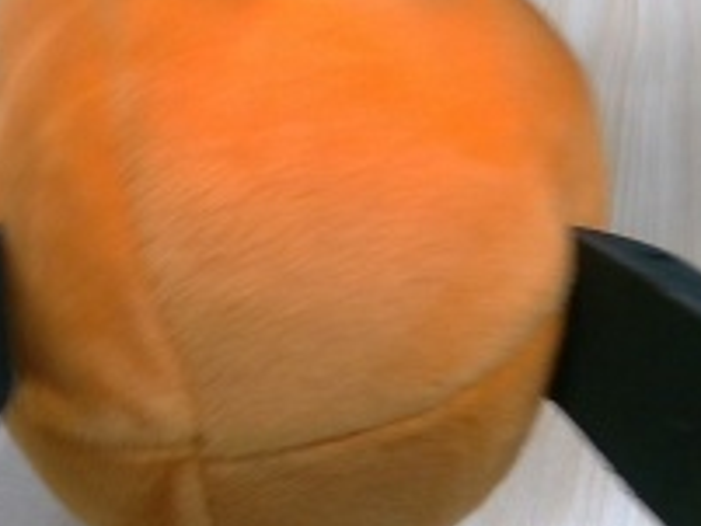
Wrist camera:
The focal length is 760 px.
How far do you reckon the spot at column 399, row 444 is from the spot at column 563, row 263 in inches? A rough figure will do. Number only.
1
If I'm looking through this camera, how far away is the spot at column 563, row 263 in inches? A rough figure will do. Number only.
4
What depth would a depth sensor at the camera report for the spot at column 500, row 259 in inches? A rough figure will do. Number only.
3
How much distance separates the camera from the spot at column 399, row 444 in inches? A rough figure will do. Number only.
3
How far from the camera would you say the spot at column 134, row 433 is in inches? A rough figure will do. Number only.
3
How much distance separates the camera from the spot at column 416, row 200 in inches? A rough figure will do. Number only.
3
